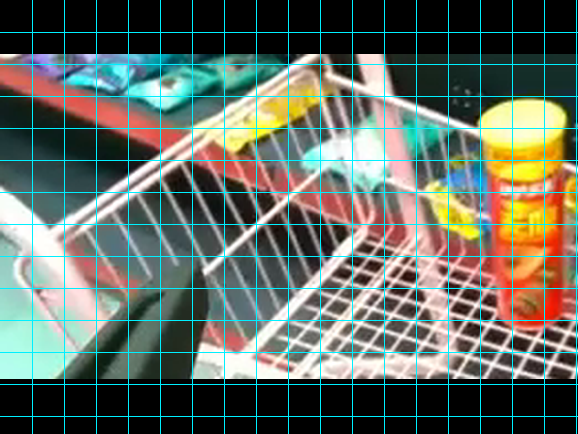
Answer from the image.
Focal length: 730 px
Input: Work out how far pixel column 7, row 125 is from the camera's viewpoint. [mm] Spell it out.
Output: two thousand two hundred eighty-four millimetres
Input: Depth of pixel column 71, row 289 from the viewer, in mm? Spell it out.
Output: five hundred twenty millimetres
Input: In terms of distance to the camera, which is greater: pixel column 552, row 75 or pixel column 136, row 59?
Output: pixel column 136, row 59
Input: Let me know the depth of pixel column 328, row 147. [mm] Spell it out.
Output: one thousand ninety-three millimetres
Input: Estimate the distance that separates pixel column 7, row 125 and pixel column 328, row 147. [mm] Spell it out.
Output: one thousand four hundred fifty-seven millimetres
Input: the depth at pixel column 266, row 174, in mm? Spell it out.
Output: one thousand one hundred forty-two millimetres
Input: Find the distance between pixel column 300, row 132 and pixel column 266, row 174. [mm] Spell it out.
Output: ninety-seven millimetres
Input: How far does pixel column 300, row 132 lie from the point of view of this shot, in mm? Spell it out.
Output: one thousand one hundred eighty-eight millimetres
